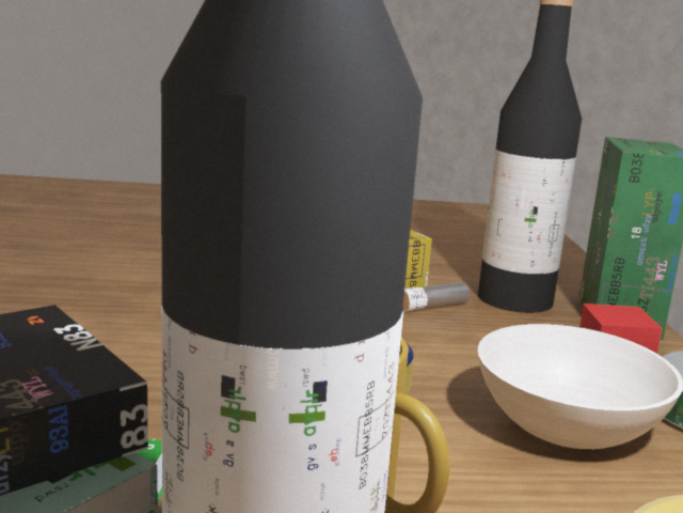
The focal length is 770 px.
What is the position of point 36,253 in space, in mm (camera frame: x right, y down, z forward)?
(-320, -3, 814)

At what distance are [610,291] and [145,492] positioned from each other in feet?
1.548

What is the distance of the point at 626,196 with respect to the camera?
0.660 m

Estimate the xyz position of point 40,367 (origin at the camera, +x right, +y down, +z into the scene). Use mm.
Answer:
(-145, 53, 372)

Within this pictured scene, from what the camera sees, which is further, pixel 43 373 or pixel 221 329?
pixel 43 373

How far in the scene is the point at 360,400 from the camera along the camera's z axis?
0.260 meters

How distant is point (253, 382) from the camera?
9.69 inches

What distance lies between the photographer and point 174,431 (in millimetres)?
270

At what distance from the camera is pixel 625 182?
657mm

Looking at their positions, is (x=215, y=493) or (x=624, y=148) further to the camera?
(x=624, y=148)

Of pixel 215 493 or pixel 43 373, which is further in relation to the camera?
pixel 43 373

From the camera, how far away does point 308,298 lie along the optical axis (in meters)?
0.239

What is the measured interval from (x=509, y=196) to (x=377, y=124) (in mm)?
504

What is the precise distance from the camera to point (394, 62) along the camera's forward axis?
0.240m

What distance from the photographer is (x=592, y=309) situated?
0.617 m

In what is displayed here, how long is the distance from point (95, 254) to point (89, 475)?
1.659 feet

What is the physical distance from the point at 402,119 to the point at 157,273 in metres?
0.581
